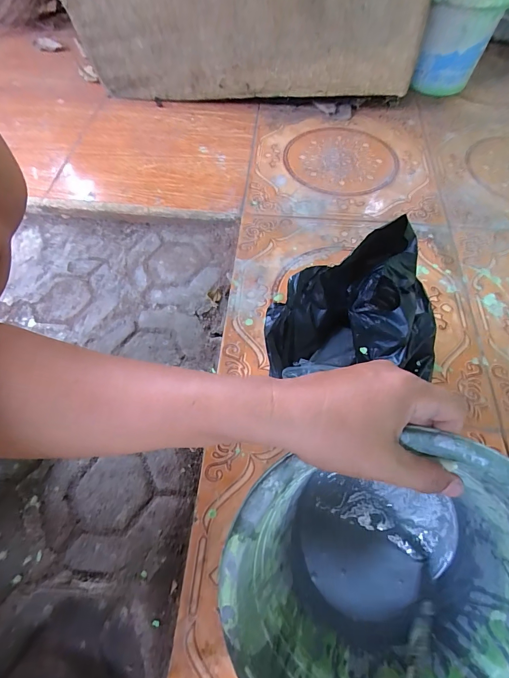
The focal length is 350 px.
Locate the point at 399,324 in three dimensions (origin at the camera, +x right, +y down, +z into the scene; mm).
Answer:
(170, -16, 415)

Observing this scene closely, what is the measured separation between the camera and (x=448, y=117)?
927mm

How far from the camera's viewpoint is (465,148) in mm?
822

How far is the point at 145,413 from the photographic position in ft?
0.751

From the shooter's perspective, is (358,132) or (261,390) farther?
(358,132)

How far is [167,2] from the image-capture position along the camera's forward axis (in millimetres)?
822

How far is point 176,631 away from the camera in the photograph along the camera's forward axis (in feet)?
1.202

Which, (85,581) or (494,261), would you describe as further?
(494,261)

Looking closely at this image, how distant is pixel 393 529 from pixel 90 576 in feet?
1.170

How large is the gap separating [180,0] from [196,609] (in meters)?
1.109

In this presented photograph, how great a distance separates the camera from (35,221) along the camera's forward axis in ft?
2.413

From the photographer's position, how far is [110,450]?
24.6 cm

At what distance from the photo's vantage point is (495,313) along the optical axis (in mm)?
580

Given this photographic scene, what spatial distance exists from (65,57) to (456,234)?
3.817 feet

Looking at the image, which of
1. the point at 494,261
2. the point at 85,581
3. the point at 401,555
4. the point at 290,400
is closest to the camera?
the point at 290,400

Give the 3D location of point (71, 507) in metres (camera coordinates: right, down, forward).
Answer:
(-0.238, 0.220, 0.456)

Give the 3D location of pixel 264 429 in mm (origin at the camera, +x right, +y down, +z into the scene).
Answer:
(6, 56, 216)

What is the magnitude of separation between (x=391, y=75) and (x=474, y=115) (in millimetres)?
330

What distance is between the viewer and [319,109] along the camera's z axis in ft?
2.881

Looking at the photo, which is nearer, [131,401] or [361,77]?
[131,401]

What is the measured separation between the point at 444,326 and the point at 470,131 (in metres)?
0.608

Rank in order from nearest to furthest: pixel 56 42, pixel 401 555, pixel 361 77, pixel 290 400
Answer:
1. pixel 290 400
2. pixel 401 555
3. pixel 361 77
4. pixel 56 42

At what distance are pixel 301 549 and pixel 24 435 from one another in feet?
0.982
